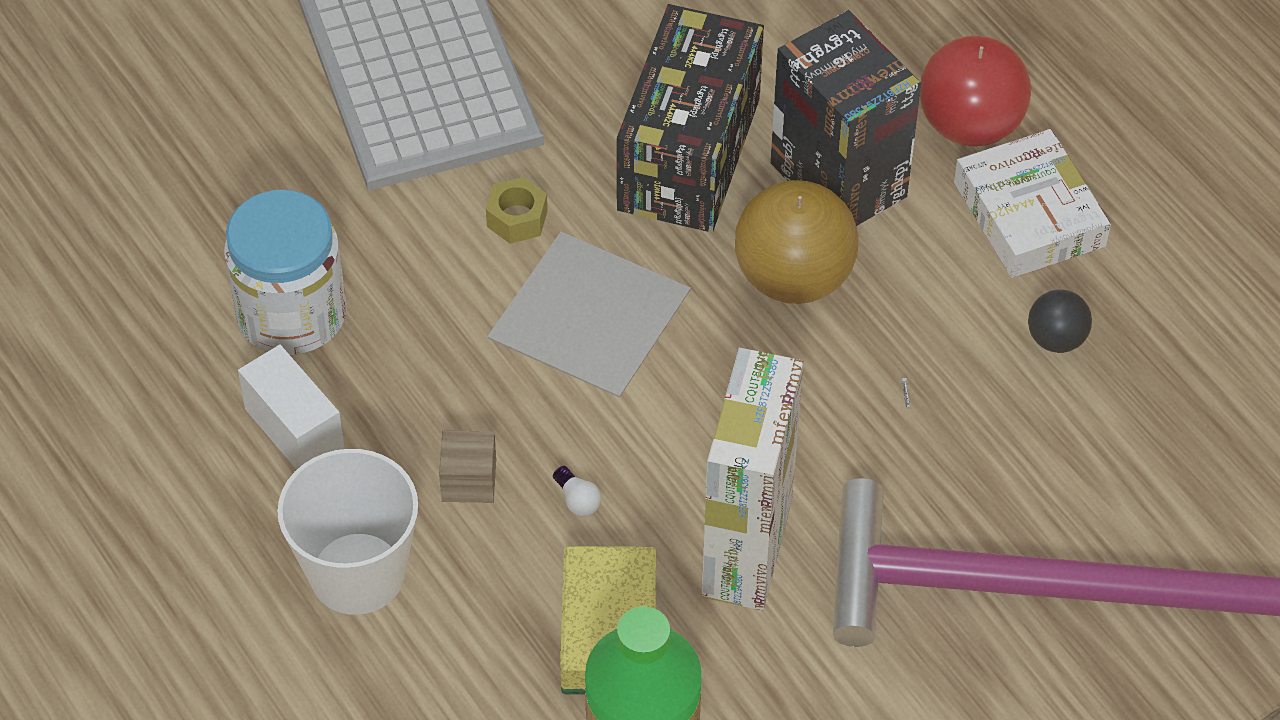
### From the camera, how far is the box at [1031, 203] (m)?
2.05

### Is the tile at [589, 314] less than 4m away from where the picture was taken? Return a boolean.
True

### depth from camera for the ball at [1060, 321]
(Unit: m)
1.98

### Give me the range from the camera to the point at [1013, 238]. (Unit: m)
2.03

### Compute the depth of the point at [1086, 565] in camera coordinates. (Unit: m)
1.89

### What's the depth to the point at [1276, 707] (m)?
1.86

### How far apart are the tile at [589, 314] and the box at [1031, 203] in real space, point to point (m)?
0.32

